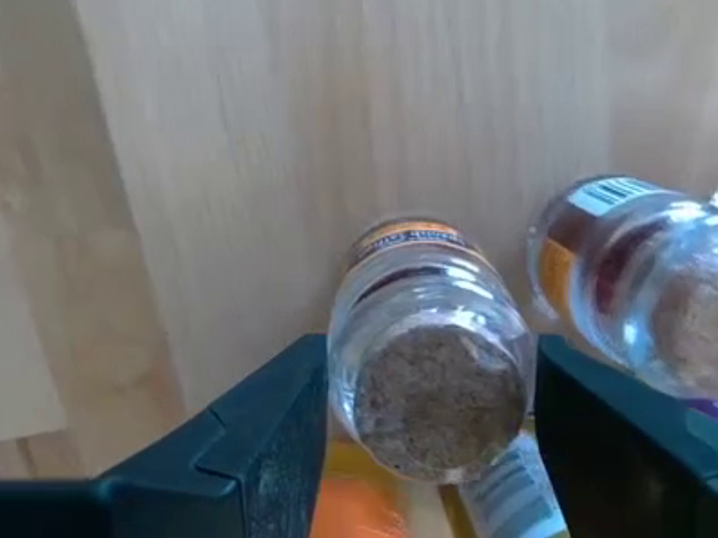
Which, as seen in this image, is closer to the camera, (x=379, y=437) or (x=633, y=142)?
(x=379, y=437)

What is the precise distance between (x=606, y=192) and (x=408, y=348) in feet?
0.244

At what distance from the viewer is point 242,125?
14.1cm

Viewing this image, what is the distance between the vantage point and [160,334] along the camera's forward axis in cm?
20.2

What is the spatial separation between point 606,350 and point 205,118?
0.106 metres

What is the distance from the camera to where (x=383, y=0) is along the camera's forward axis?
13.5 centimetres

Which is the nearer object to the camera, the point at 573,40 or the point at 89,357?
the point at 573,40

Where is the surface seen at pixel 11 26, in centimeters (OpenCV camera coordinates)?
(-10.0, -7.0, 16.8)

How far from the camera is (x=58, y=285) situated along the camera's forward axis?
193 millimetres

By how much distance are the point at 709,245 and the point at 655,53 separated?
0.064 m

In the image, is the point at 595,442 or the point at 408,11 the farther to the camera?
the point at 408,11

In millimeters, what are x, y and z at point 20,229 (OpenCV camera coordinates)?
(-106, -13, 186)

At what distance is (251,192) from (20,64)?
0.285ft

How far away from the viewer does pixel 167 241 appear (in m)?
0.147

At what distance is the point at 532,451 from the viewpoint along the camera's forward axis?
0.467 ft

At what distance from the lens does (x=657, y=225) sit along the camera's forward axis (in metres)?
0.118

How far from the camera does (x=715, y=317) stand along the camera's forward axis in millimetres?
104
